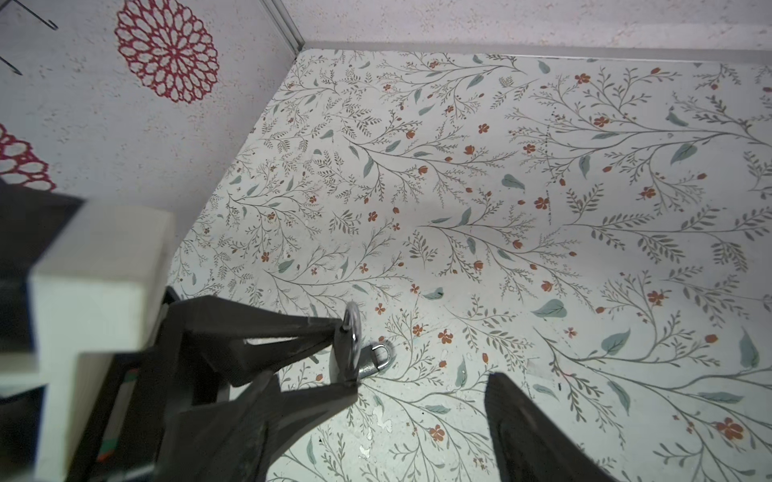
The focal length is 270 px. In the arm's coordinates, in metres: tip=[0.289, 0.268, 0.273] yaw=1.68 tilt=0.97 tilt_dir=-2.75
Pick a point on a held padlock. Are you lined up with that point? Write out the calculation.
Held padlock: pixel (347, 346)
Where the gripper would land if lowered vertically: (464, 377)
Gap right in the picture ~ -0.036 m
Gap up in the picture ~ 0.017 m
Picture right, in the arm's axes = (cos(yaw), sin(yaw)) = (cos(1.68), sin(1.68)) = (-0.109, 0.994)
Picture up, in the arm's axes = (-sin(yaw), cos(yaw)) = (-0.994, -0.109)
Move = gap right * picture right + gap up * picture up = -0.036 * (-0.109, 0.994) + 0.017 * (-0.994, -0.109) = (-0.013, -0.038) m
New position = tip + move = (0.289, 0.268) + (-0.013, -0.038) = (0.276, 0.230) m
Length of the move = sqrt((-0.013)**2 + (-0.038)**2) = 0.040 m
Lined up (within 0.02 m)? 0.040 >= 0.02, so no
